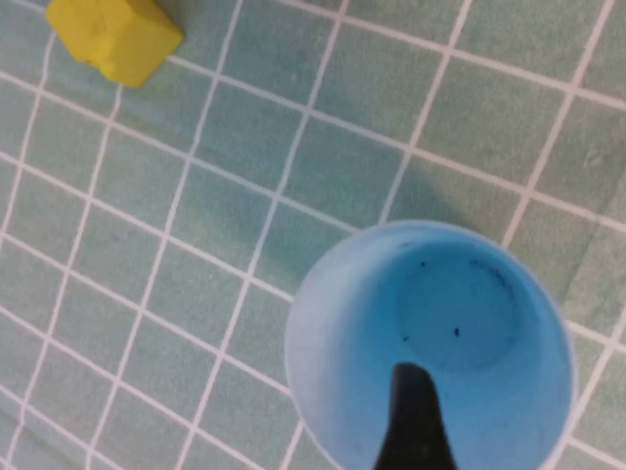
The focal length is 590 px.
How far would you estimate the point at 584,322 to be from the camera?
23.5 centimetres

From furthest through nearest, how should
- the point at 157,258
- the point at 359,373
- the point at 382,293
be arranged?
the point at 157,258 > the point at 382,293 > the point at 359,373

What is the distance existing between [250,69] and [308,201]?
2.69 inches

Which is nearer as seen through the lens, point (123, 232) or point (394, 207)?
point (394, 207)

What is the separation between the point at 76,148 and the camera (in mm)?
316

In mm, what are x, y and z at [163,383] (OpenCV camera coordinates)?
(-73, 73, 308)

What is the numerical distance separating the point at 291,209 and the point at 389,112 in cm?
6.2

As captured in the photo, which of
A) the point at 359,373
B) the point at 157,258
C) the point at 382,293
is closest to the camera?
the point at 359,373

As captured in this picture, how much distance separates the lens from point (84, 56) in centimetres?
27.0

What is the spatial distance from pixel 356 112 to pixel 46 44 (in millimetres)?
177

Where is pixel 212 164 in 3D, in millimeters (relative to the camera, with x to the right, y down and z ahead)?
(-45, -38, 289)

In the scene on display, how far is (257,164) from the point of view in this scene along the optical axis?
0.280 m

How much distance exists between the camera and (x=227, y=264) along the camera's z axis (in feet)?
0.950

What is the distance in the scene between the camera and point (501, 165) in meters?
0.243

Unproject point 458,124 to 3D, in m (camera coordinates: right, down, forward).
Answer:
(0.064, -0.049, 0.248)

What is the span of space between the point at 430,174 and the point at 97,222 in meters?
0.177

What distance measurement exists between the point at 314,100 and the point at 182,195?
0.082 meters

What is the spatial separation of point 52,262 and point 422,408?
0.283 meters

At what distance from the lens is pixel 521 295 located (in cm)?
23.9

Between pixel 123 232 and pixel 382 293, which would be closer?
pixel 382 293

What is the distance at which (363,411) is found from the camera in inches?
7.82

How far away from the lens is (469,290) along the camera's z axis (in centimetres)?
24.8

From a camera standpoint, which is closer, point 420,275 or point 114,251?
point 420,275
